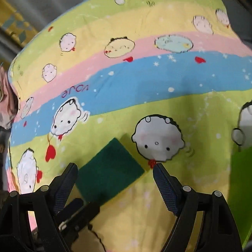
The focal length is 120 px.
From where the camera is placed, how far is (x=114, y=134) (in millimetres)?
192

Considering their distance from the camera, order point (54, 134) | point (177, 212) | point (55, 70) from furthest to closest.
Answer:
point (55, 70)
point (54, 134)
point (177, 212)

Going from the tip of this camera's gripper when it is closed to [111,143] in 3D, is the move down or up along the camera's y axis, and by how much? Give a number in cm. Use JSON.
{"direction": "up", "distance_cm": 2.0}

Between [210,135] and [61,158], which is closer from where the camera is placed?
[210,135]

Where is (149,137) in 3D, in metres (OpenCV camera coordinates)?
(0.034, 0.016, 0.170)

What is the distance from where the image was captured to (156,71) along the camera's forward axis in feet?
0.690

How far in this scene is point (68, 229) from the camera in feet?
0.239

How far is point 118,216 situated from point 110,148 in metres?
0.103

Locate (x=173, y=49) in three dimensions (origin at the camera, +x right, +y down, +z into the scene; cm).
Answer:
(11.4, -17.8, 22.1)

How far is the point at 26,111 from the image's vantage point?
1.192ft

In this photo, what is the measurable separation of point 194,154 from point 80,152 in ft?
0.600

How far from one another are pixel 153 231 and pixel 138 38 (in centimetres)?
43.7

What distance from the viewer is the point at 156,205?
0.128 m

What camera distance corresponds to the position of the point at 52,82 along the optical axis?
35.5 cm

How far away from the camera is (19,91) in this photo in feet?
1.287

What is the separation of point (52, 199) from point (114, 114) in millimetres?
168

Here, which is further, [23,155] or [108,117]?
[23,155]

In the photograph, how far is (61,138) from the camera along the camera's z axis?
231 millimetres

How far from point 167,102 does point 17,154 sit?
1.596 ft

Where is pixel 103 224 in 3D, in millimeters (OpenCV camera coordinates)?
(-31, 150, 136)

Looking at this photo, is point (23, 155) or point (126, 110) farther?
point (23, 155)

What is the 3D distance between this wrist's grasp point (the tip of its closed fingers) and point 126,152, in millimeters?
24

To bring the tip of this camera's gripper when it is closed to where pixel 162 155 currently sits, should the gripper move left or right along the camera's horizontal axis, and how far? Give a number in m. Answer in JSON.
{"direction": "right", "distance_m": 0.061}

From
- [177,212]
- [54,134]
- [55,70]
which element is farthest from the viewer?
[55,70]

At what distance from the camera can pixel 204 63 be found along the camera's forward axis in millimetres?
181

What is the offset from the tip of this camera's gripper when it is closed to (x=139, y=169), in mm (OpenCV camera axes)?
(27, 7, 5)

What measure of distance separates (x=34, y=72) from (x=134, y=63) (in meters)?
0.416
